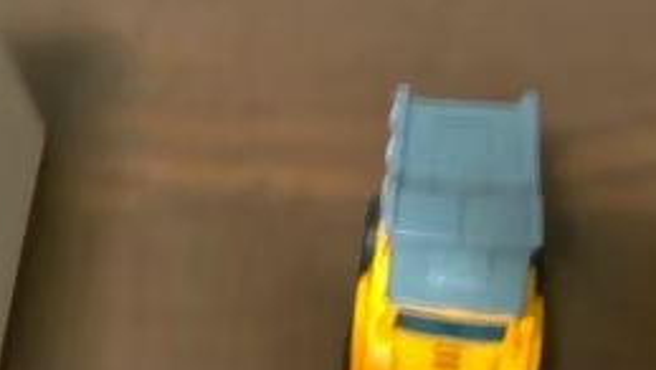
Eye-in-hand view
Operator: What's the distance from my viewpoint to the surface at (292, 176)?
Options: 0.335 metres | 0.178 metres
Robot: 0.335 metres
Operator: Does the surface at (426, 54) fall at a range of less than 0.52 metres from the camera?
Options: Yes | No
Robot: Yes
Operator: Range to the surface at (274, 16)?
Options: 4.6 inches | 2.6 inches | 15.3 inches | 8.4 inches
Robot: 15.3 inches
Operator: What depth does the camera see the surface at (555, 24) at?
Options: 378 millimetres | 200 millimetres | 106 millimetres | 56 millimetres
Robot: 378 millimetres
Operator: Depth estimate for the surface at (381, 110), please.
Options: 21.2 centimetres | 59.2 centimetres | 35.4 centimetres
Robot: 35.4 centimetres
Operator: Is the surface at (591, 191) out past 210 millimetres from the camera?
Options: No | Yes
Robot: Yes
